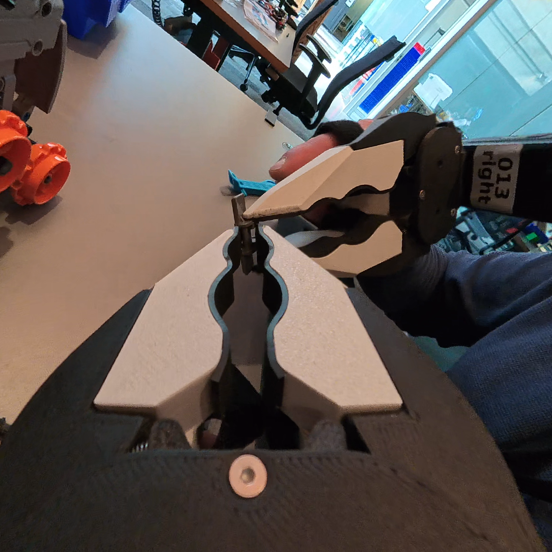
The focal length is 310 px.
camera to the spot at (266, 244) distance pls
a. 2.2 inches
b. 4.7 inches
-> b
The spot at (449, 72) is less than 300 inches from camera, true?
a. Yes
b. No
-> a
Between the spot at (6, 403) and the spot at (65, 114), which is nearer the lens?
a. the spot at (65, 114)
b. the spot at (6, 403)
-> b
